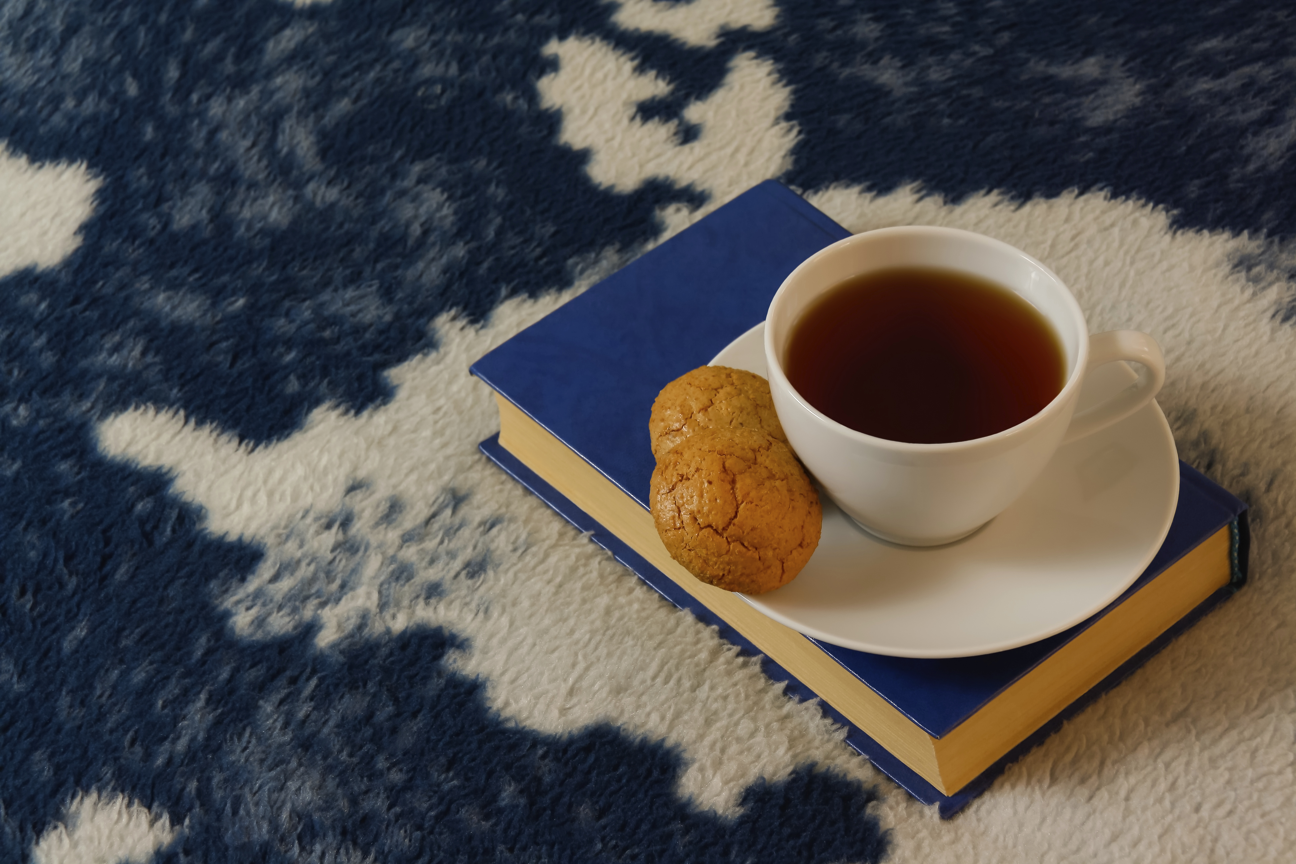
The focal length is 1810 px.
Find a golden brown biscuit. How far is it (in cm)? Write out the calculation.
Pixel: (736, 509)
Endpoints: (666, 454), (804, 564)
Size in the image = √((804 - 666)² + (564 - 454)²) = 176 px
True size ≈ 4.9 cm
Depth = focal length × true size / size in the image = 1810 × 4.9 / 176 = 50.4 cm
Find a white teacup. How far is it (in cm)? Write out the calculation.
Pixel: (955, 466)
Endpoints: (784, 424), (1161, 358)
Size in the image = √((1161 - 784)² + (424 - 358)²) = 383 px
True size ≈ 10.6 cm
Depth = focal length × true size / size in the image = 1810 × 10.6 / 383 = 50.1 cm
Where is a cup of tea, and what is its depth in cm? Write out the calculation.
Pixel: (936, 377)
Endpoints: (769, 373), (1161, 381)
Size in the image = √((1161 - 769)² + (381 - 373)²) = 392 px
True size ≈ 11.2 cm
Depth = focal length × true size / size in the image = 1810 × 11.2 / 392 = 51.7 cm
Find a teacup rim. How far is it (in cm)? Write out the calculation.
Pixel: (957, 443)
Endpoints: (765, 327), (1086, 358)
Size in the image = √((1086 - 765)² + (358 - 327)²) = 322 px
True size ≈ 8.7 cm
Depth = focal length × true size / size in the image = 1810 × 8.7 / 322 = 48.9 cm
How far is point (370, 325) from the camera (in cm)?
67.1
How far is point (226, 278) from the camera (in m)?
0.692
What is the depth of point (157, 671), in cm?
57.0
